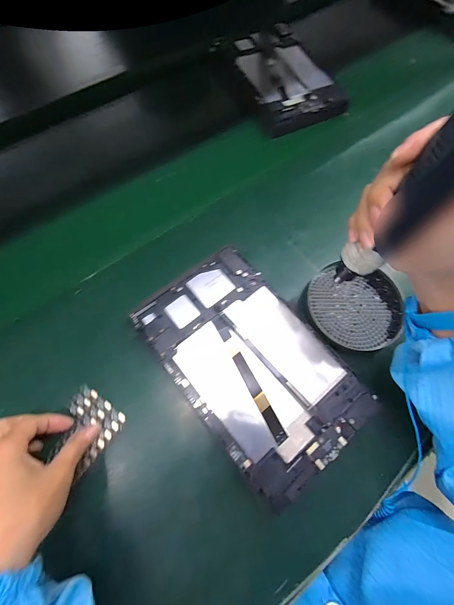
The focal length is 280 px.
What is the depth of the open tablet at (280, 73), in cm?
48.4
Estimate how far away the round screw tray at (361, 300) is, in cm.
34.2
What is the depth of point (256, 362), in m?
0.296
